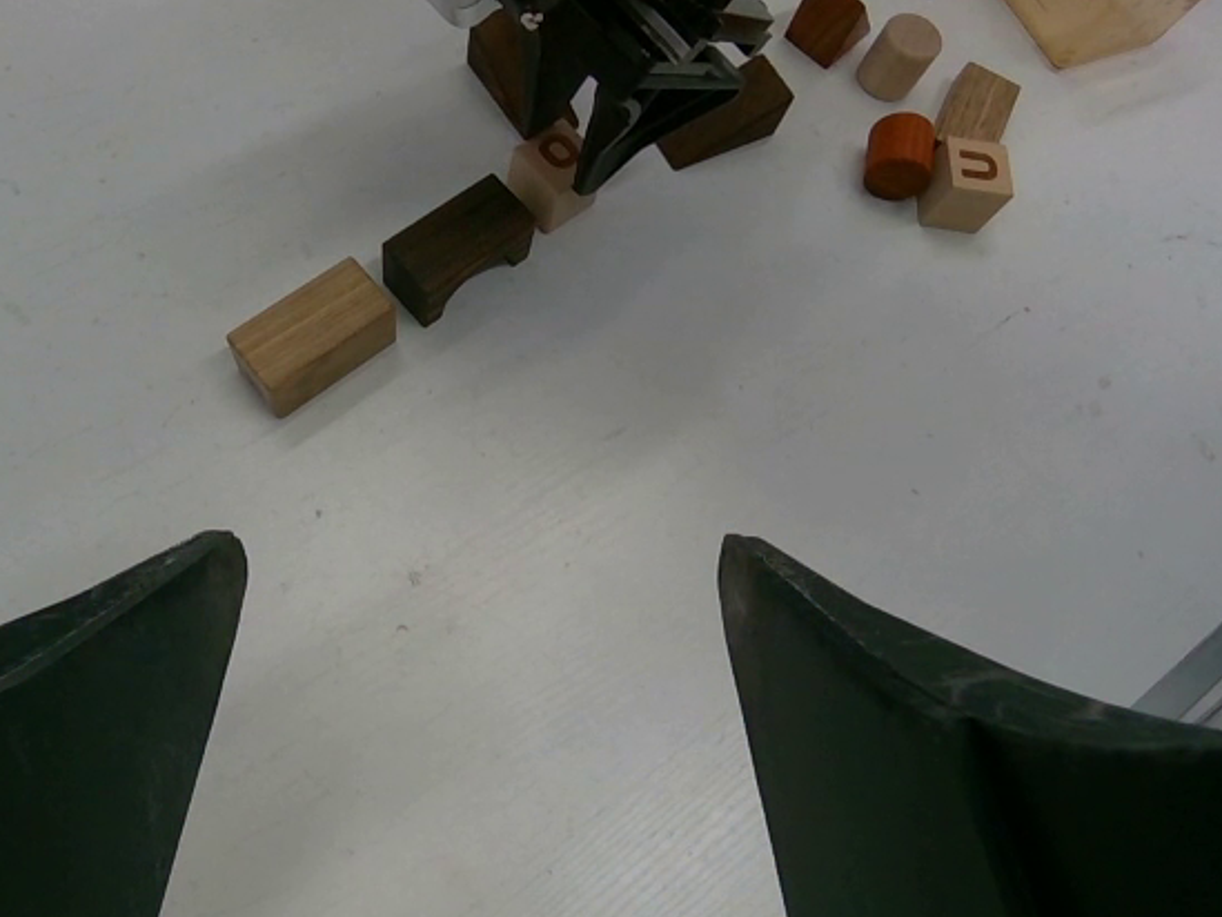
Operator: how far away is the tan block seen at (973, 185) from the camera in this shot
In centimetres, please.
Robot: 39.8
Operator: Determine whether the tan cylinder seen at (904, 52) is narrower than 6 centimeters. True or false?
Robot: True.
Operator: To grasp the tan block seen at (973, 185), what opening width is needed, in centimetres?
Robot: 3.5
